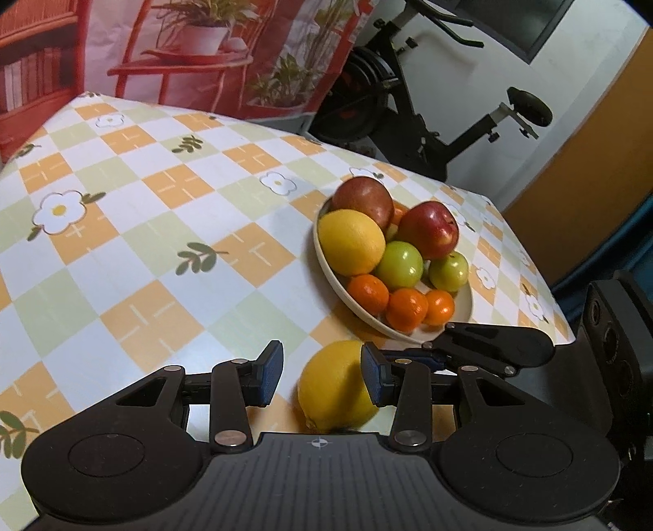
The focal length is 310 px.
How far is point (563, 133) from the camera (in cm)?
97.0
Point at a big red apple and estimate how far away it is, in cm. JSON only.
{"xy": [427, 225], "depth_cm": 27.2}
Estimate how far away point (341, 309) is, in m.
0.262
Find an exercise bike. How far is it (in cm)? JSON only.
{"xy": [354, 111], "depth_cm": 123.9}
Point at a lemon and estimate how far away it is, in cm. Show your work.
Position in the image: (352, 242)
Edges: (345, 209), (358, 274)
Size in pixels = sqrt((358 - 345)^2 + (274 - 209)^2) = 66 px
Actual size ≈ 5.7 cm
Distance from the camera = focal length * actual size / size in pixels = 310 * 5.7 / 66 = 26.8 cm
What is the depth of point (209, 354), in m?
0.191
